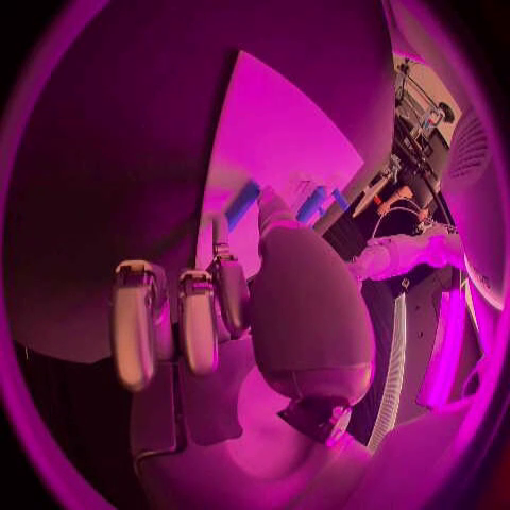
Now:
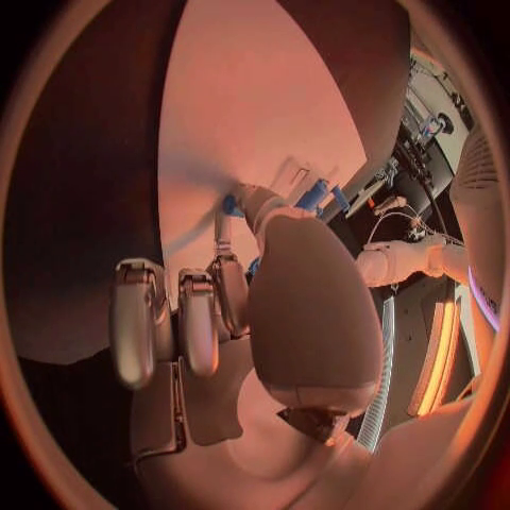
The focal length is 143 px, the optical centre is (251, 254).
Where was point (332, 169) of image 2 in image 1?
[329, 177]
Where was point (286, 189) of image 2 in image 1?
[291, 198]
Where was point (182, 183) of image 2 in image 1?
[219, 198]
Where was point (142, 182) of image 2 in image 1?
[192, 198]
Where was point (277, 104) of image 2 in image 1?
[283, 140]
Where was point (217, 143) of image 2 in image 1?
[243, 171]
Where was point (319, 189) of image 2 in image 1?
[318, 195]
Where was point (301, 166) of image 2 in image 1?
[302, 178]
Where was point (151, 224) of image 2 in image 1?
[192, 228]
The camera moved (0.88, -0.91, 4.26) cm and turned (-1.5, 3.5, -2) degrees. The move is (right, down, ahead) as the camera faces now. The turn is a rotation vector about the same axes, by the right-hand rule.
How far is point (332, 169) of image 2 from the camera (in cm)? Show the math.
In image 1: (329, 177)
Lens distortion: too large to triangulate
Depth by eye ≈ 18.3 cm
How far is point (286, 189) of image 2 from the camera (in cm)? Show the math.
In image 1: (291, 198)
Lens distortion: too large to triangulate
Depth by eye ≈ 13.9 cm
